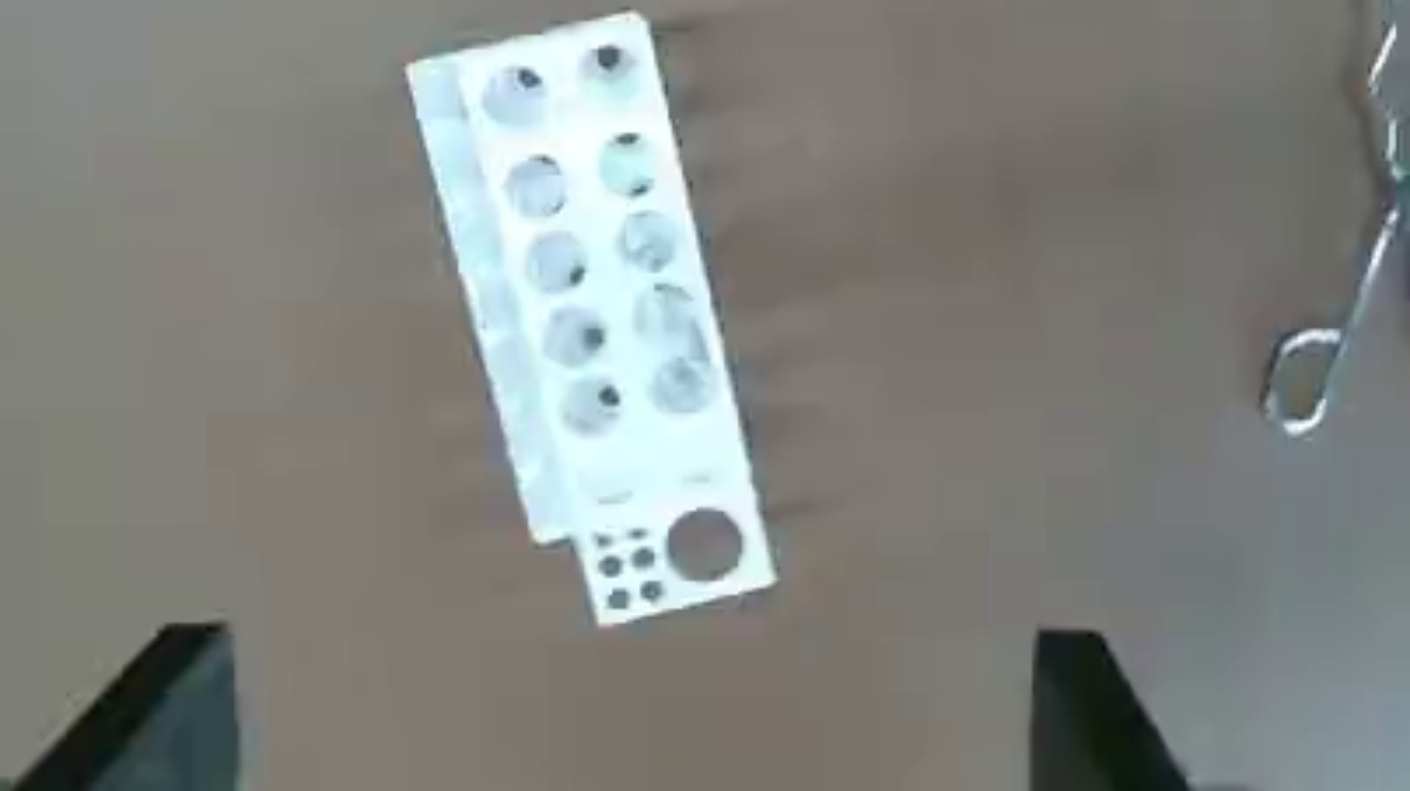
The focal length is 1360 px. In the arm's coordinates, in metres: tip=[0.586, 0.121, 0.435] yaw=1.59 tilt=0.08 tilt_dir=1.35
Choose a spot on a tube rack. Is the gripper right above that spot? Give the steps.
Tube rack: pixel (586, 316)
Spot straight below the gripper: (632, 211)
Error right in the picture ≈ -0.017 m
Error up in the picture ≈ -0.039 m
Picture right, in the arm's axes = (cos(yaw), sin(yaw)) = (cos(1.59), sin(1.59)) = (-0.019, 1.000)
Picture up, in the arm's axes = (-sin(yaw), cos(yaw)) = (-1.000, -0.019)
Move = error right · picture right + error up · picture up = -0.017 · (-0.019, 1.000) + (-0.039) · (-1.000, -0.019) = (0.039, -0.016) m
Goal = tip + move = (0.586, 0.121) + (0.039, -0.016) = (0.625, 0.105) m
Length of the move = √(0.039² + (-0.016)²) = 0.042 m
Lined up (within 0.02 m)? 0.042 ≥ 0.02, so no
